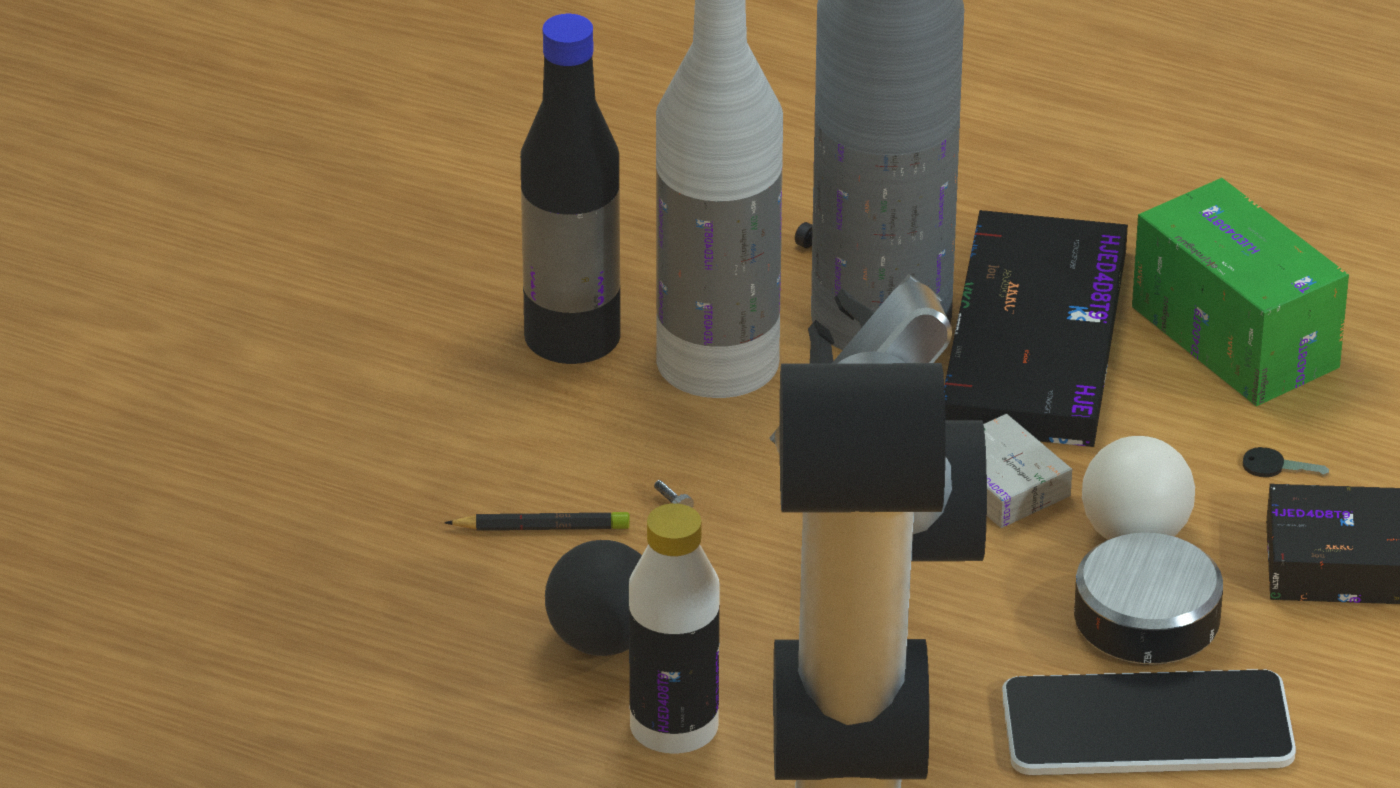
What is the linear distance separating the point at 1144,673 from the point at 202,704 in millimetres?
539

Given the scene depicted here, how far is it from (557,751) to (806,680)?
25.2 centimetres

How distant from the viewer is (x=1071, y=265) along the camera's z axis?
11.049 ft

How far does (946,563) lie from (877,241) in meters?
0.218

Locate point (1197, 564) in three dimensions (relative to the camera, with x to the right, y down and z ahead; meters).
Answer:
(0.288, 0.099, 3.125)

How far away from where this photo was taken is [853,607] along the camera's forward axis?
2777 mm

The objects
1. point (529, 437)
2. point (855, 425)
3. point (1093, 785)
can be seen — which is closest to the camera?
point (855, 425)

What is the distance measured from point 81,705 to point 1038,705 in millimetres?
546

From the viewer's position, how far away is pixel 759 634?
3129 millimetres

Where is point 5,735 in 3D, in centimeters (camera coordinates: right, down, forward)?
(-39.4, 19.4, 305.9)

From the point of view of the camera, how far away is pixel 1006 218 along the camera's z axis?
11.173 ft

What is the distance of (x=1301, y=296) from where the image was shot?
3262mm

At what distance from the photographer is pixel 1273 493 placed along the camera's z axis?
3.182 metres

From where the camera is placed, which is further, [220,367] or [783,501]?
[220,367]

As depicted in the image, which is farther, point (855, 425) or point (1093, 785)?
point (1093, 785)

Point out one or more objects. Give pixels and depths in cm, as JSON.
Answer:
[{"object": "bottle", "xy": [674, 636], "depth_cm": 299.4}, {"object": "box", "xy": [1021, 473], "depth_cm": 320.9}]

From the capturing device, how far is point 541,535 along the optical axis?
3.198m

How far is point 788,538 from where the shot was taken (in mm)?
3196
